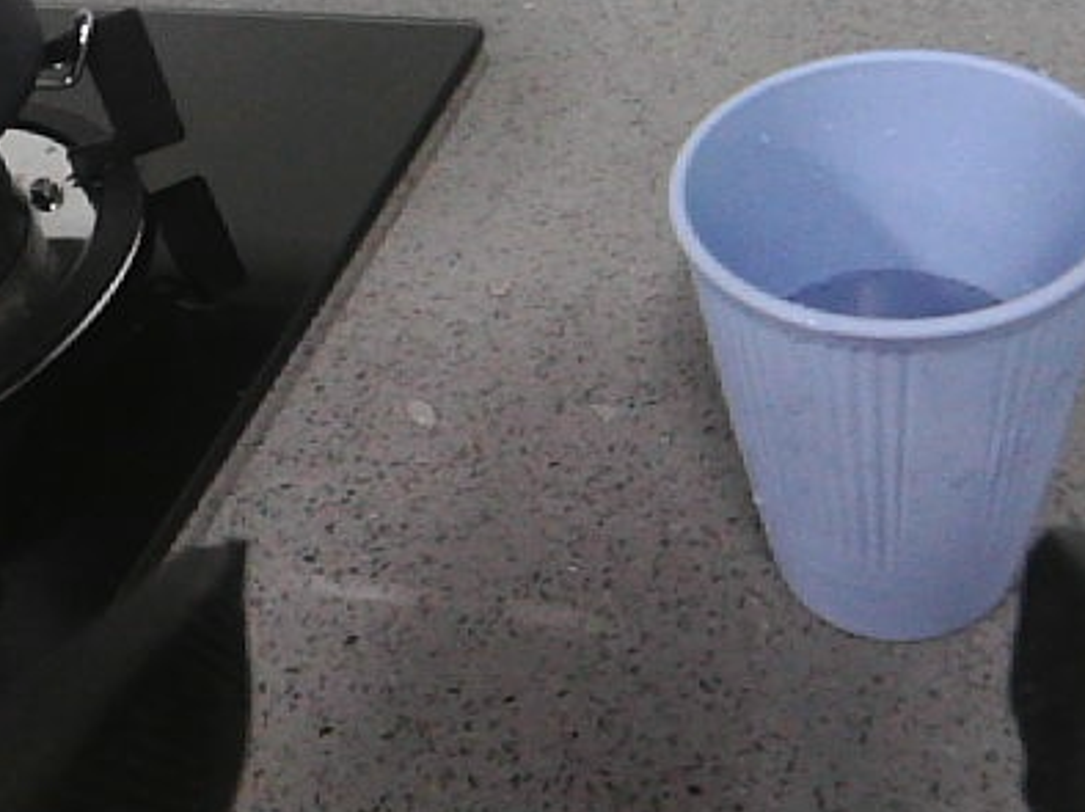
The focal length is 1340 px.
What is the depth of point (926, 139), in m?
0.281
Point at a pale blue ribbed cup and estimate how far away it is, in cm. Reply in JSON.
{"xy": [904, 221], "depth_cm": 29.1}
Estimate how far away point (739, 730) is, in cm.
28.2
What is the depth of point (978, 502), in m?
0.253
